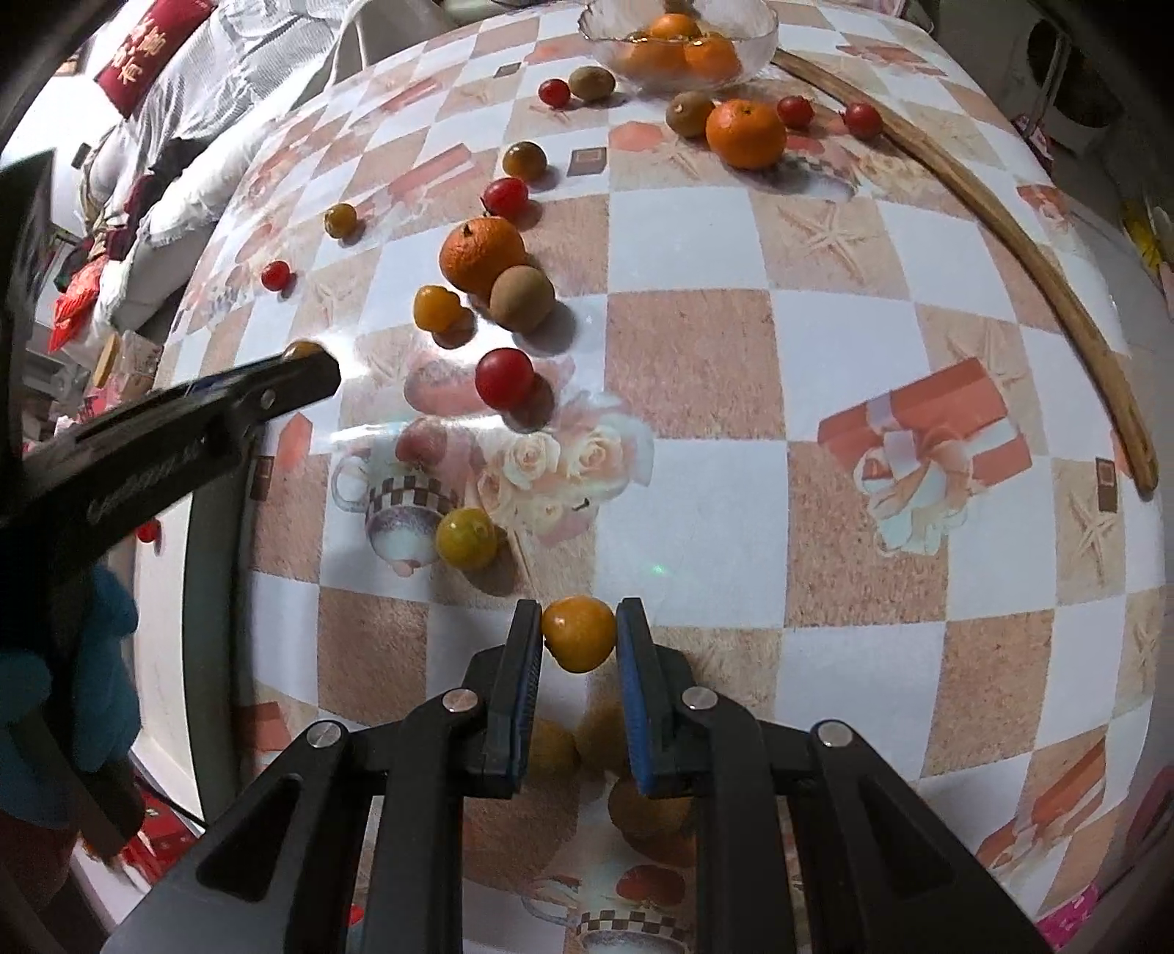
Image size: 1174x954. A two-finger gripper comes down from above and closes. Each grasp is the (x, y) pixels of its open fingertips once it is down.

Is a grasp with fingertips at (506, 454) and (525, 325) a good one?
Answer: No

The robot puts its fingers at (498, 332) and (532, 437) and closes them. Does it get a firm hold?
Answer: No

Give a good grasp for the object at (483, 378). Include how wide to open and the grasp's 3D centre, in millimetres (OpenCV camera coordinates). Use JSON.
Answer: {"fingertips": [[473, 424], [555, 349]], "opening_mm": 44, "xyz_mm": [-24, -44, 170]}

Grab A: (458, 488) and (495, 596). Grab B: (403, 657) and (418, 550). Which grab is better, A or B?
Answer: A

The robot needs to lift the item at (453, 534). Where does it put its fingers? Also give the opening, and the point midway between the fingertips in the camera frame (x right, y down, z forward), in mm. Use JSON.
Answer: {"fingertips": [[467, 598], [484, 481]], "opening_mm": 44, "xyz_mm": [-37, 14, 164]}

